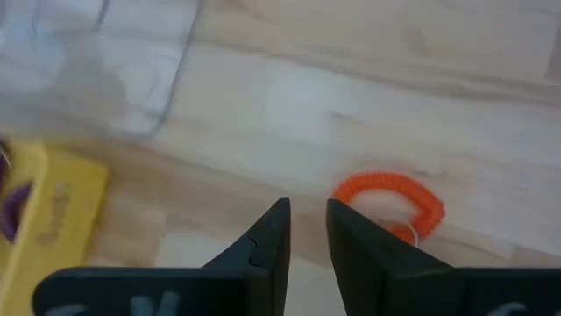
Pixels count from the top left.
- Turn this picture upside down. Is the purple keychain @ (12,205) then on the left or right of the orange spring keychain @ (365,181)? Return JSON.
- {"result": "right"}
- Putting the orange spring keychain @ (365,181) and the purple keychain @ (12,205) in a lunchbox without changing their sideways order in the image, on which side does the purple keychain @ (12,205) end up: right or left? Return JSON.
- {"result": "left"}
